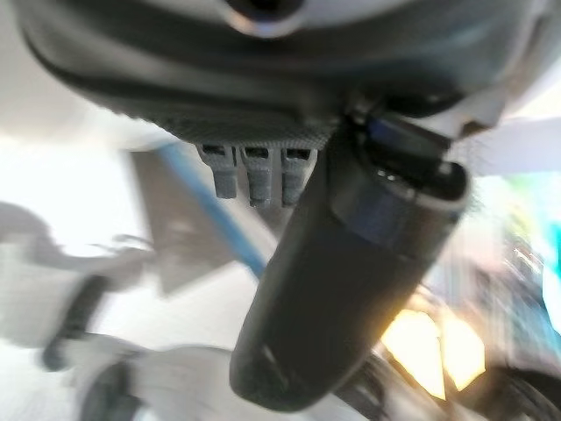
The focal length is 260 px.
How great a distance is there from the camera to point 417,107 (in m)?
0.055

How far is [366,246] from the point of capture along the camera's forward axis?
60 millimetres

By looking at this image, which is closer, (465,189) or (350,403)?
(465,189)

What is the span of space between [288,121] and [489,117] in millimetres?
47

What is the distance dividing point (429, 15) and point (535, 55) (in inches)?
1.80

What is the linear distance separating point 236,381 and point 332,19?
11.1 centimetres

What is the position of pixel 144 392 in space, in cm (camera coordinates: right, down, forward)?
(-14.6, 16.6, 26.2)

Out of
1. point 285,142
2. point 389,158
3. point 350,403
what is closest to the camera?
point 389,158

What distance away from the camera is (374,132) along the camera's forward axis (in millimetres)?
56

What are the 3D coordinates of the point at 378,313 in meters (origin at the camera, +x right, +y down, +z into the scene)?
(0.022, 0.024, 0.071)

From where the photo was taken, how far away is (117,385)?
0.298 m

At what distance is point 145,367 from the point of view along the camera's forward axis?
0.277 metres

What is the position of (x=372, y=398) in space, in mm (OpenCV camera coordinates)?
(64, 143, 217)

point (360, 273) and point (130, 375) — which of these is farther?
point (130, 375)

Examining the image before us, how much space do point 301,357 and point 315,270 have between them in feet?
0.111

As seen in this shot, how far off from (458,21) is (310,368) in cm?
9.0

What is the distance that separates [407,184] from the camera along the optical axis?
5.5 cm

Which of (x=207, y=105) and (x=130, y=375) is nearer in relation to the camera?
(x=207, y=105)

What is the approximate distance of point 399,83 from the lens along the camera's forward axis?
0.052 m

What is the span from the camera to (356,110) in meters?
0.060

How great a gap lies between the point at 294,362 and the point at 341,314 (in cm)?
2.6

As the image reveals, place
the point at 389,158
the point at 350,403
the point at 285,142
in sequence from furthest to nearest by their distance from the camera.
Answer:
the point at 350,403 > the point at 285,142 > the point at 389,158

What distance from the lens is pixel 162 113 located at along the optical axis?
0.214 feet
